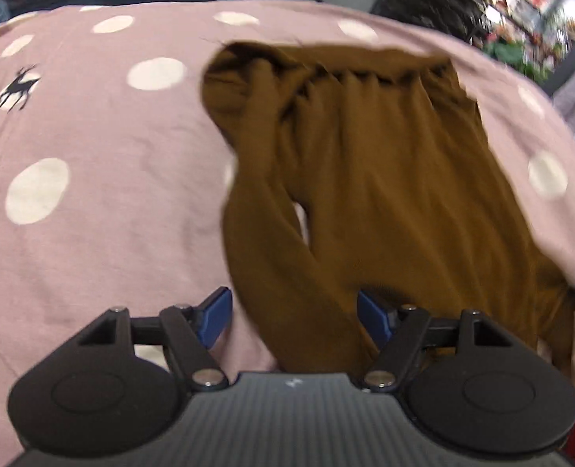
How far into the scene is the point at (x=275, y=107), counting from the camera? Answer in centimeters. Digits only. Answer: 25.2
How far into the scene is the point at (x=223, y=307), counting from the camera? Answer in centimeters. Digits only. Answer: 12.8
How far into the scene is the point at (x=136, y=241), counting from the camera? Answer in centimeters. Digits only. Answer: 18.6
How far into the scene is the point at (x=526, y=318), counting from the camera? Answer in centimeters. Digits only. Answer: 19.2
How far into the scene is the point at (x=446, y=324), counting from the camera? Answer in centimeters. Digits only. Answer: 8.5
